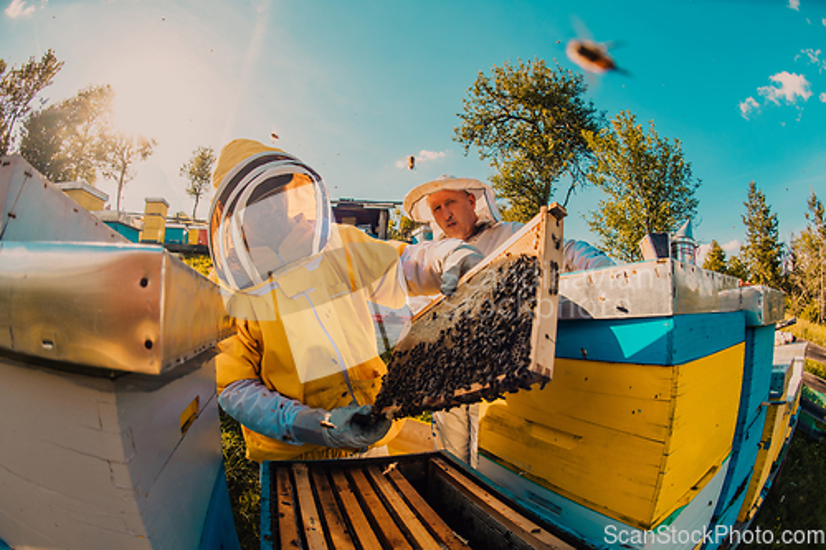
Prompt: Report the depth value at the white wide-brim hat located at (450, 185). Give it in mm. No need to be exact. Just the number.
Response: 1859

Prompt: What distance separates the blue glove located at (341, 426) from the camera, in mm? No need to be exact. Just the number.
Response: 969

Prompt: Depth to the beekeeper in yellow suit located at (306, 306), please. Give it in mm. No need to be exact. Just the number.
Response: 1029

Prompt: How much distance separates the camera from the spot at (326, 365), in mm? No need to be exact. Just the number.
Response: 1054

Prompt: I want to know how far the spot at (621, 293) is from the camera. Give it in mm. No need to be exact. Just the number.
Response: 844

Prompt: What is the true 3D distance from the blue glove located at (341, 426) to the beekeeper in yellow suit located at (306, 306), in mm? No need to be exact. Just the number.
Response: 289

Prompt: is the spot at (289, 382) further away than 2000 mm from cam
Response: No

